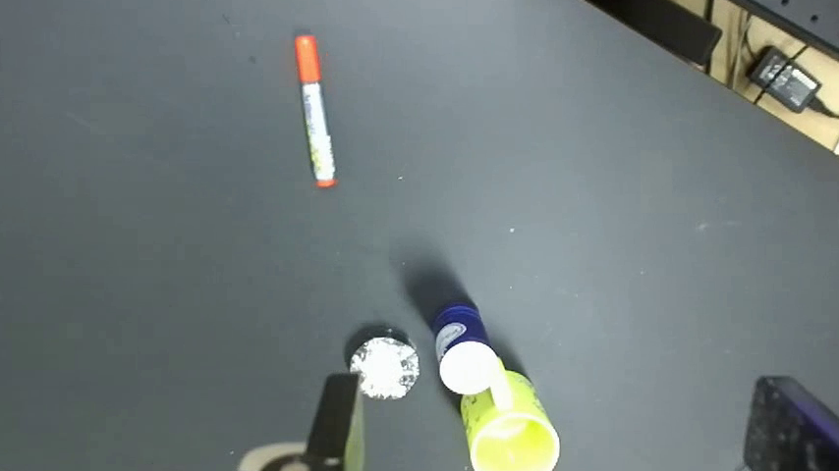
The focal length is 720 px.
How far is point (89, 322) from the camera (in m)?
0.719
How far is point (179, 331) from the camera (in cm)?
73.0
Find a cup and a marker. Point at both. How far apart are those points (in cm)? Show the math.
Cup: at (514, 441), depth: about 73.8 cm
Marker: at (305, 43), depth: about 62.2 cm
Difference across the image: about 41.2 cm
Depth difference = 73.8 - 62.2 = 11.6 cm
Distance = sqrt(difference across the image^2 + depth difference^2) = sqrt(41.2^2 + 11.6^2) = 42.8 cm
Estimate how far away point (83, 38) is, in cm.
61.7
